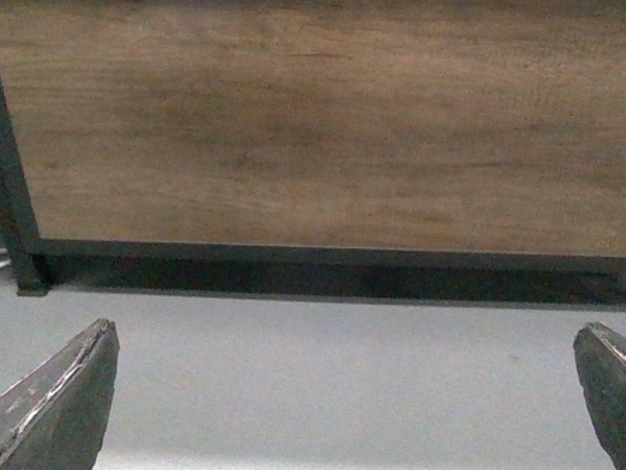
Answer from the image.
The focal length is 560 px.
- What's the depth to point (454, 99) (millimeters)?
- 670 mm
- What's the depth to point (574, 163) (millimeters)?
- 715 mm
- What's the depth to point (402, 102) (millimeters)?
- 673 mm
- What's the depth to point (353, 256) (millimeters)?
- 805 mm
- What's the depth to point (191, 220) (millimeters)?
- 780 mm
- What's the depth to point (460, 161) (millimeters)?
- 715 mm
